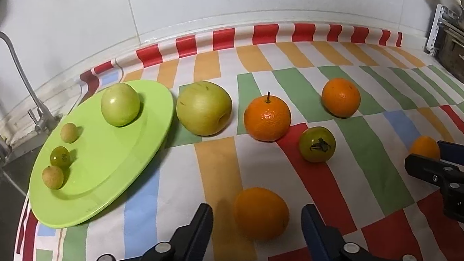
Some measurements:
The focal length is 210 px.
Q1. If the photo were mistakenly rotated 180 degrees and then flipped top-to-bottom, which side of centre would the green plate near (112, 155) be on, left or right?
A1. Right

Q2. Which way should the camera pan to bring the yellow-green fruit near (316, 141) to the middle of the frame: right or left?
A2. Right

Q3. If this photo were placed immediately to the left of another photo, would the yellow-green fruit near (316, 141) be closer to the join than to this photo's outer edge?
A3. Yes

